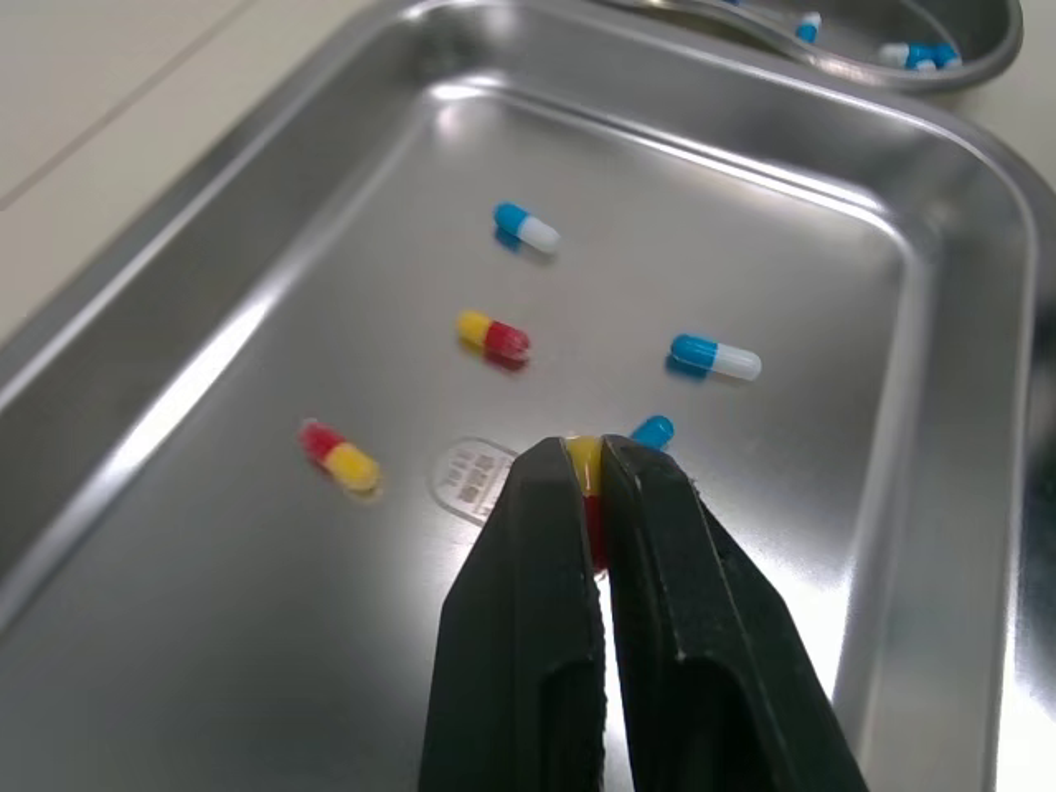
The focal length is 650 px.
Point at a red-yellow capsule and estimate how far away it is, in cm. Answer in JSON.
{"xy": [327, 449], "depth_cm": 14.5}
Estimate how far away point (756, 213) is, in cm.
19.5
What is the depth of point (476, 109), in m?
0.216
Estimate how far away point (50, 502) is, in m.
0.143
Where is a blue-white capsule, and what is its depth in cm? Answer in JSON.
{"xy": [710, 355], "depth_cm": 16.2}
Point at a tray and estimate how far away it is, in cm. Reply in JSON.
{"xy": [218, 619], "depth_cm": 13.4}
